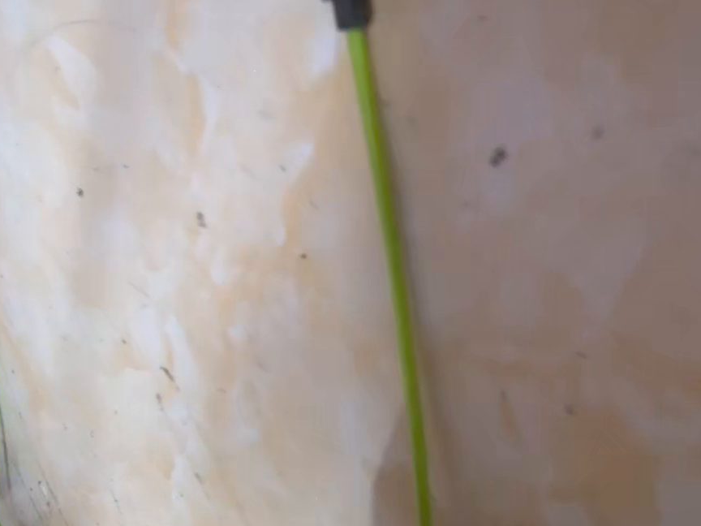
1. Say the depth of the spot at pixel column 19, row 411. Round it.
22 cm
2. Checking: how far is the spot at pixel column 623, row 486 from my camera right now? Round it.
7 cm
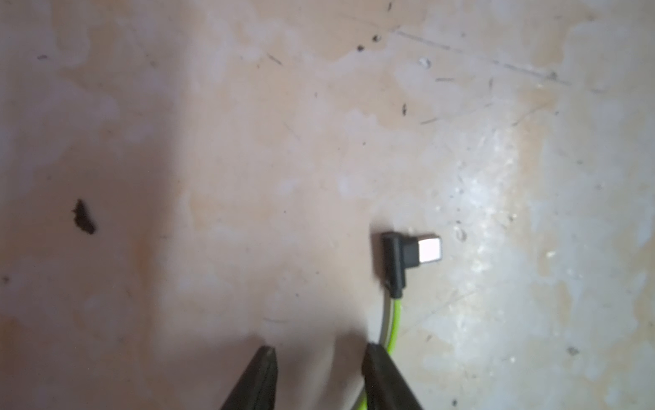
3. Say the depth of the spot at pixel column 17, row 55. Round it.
9 cm
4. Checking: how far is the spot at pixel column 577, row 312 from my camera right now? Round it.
10 cm
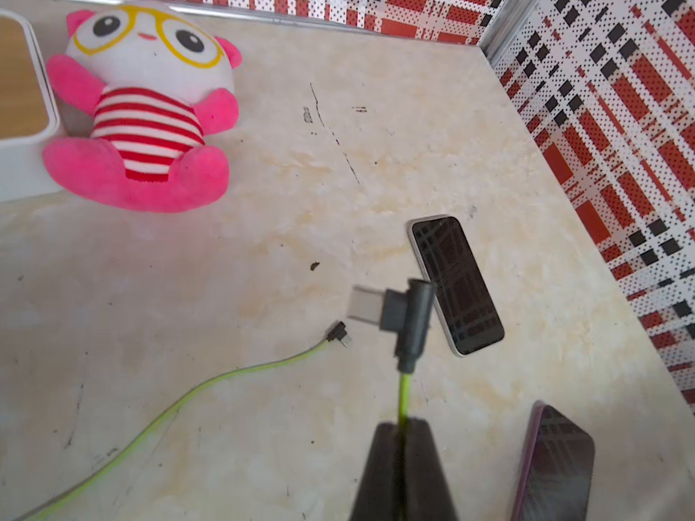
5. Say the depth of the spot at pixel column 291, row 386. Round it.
33 cm
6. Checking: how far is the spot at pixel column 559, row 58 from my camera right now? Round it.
57 cm
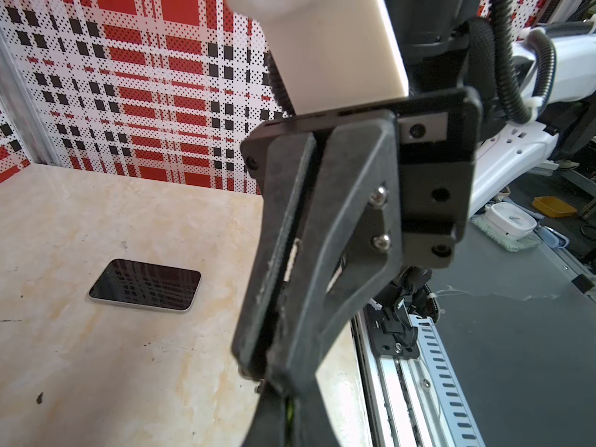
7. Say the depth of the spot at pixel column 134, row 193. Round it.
54 cm
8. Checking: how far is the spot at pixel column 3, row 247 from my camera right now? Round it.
39 cm
